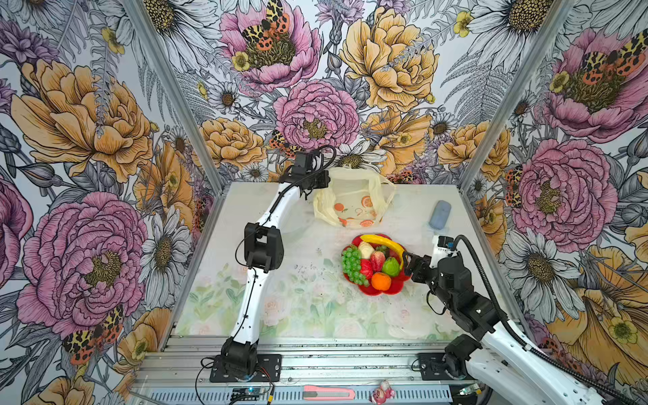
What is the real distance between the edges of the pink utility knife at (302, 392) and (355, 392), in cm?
14.7
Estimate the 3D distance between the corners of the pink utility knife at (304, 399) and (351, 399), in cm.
13.1
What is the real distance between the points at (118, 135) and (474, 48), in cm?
108.6
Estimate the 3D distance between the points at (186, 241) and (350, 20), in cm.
96.3
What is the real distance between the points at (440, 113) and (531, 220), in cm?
49.9
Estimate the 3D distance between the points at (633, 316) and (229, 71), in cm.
128.6
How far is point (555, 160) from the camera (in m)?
0.772
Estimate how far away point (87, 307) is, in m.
0.597
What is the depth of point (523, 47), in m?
0.824
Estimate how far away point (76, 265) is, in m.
0.569
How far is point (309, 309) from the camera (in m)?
0.866
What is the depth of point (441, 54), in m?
0.828
